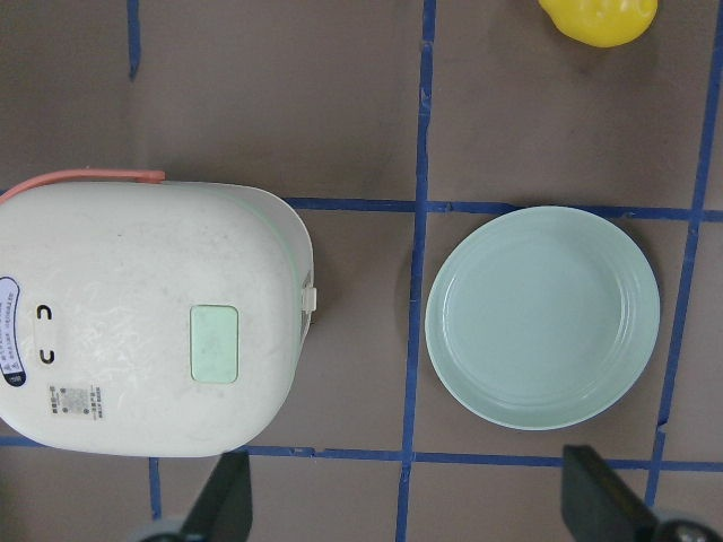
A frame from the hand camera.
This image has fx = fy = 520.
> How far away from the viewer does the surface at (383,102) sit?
17.3 inches
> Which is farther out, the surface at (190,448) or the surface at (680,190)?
the surface at (680,190)
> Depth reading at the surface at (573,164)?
17.6 inches
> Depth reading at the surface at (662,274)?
18.3 inches
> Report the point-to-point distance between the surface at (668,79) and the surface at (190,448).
18.0 inches
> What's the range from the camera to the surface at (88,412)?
11.7 inches
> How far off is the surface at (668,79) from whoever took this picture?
17.0 inches
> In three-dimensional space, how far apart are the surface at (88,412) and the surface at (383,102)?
12.4 inches
